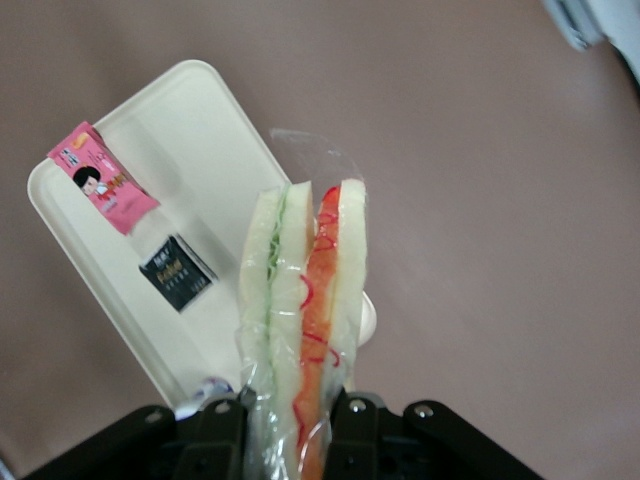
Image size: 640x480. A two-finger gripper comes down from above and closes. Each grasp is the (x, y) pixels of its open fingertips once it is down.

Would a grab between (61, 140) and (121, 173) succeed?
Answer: No

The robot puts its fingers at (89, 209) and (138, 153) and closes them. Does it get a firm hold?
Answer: Yes

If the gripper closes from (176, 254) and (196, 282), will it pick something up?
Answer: No

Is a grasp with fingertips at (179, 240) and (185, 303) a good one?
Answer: No

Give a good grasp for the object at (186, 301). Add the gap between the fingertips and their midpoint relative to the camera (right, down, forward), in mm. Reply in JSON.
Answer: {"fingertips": [[157, 294], [208, 249]], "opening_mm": 81, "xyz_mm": [-164, 37, 446]}

